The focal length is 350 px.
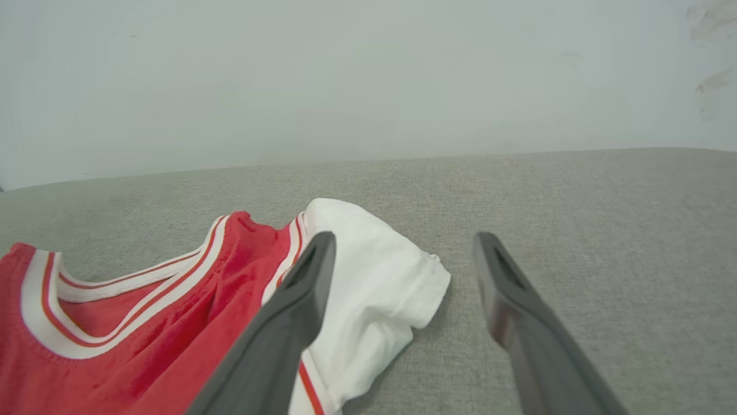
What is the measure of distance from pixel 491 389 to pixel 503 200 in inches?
6.57

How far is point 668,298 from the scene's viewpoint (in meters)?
0.175

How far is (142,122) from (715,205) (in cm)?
78.8

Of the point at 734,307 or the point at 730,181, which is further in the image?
the point at 730,181

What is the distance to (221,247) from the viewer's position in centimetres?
25.2

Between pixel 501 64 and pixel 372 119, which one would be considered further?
pixel 372 119

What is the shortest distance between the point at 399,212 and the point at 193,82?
0.469m

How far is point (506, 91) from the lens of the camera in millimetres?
492

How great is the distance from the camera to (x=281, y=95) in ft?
1.842

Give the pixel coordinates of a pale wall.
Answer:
(373, 62)

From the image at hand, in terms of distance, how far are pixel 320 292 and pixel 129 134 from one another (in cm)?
71.9

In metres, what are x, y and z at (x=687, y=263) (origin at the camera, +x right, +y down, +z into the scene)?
(0.200, 0.035, 0.193)

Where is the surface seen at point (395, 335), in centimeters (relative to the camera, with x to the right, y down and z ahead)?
(1.4, 6.5, 17.3)

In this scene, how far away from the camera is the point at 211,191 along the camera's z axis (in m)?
0.383

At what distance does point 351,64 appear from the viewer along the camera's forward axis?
51.7 cm

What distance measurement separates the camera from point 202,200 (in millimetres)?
363

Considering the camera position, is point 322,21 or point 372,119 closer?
point 322,21

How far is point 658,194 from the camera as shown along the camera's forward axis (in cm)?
25.8
